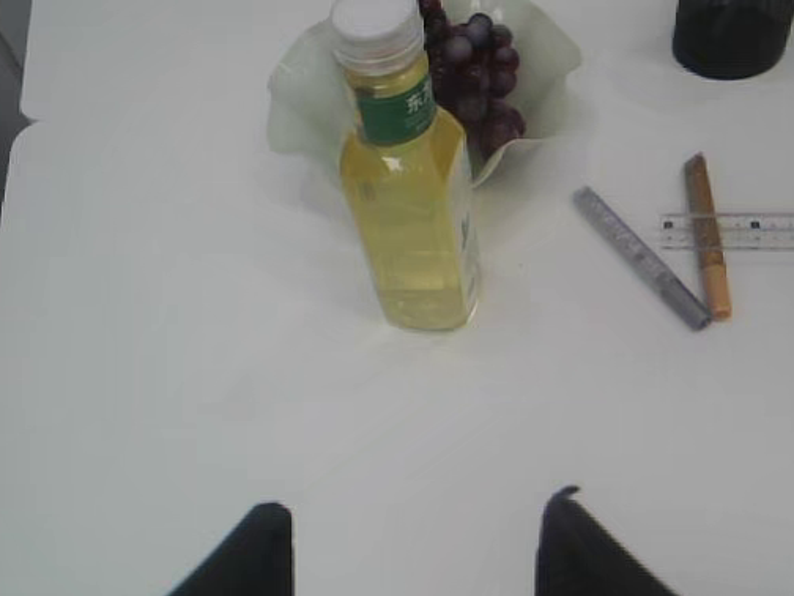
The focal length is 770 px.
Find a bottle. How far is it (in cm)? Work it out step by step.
Pixel: (404, 166)
Endpoints: (340, 170), (467, 157)
Size in the image = √((467 − 340)² + (170 − 157)²) = 128 px
True size ≈ 6.6 cm
Distance = focal length × true size / size in the image = 770 × 6.6 / 128 = 39.7 cm
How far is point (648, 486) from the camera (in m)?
0.42
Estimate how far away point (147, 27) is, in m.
0.73
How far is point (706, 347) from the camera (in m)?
0.46
